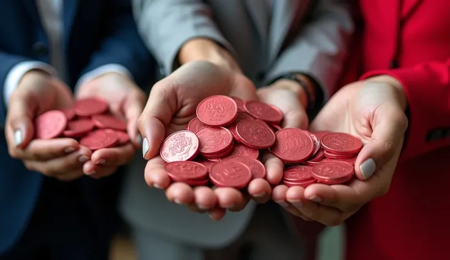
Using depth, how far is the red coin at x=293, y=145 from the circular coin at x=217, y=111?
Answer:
0.105 m
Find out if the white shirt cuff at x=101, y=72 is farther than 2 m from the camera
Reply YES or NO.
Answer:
NO
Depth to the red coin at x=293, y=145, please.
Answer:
0.813 m
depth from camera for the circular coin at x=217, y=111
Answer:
0.837 m
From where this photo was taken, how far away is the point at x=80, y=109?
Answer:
0.940 m
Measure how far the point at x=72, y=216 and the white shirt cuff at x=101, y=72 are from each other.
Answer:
0.230 m
